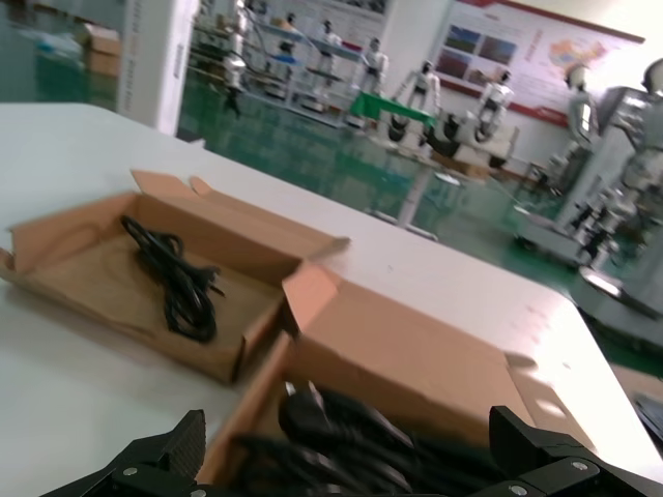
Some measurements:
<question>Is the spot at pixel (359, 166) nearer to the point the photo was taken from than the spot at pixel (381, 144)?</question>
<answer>nope</answer>
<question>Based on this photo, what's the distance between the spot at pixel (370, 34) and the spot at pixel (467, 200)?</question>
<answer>2.44 m</answer>
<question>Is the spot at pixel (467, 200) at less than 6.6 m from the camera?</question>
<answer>yep</answer>
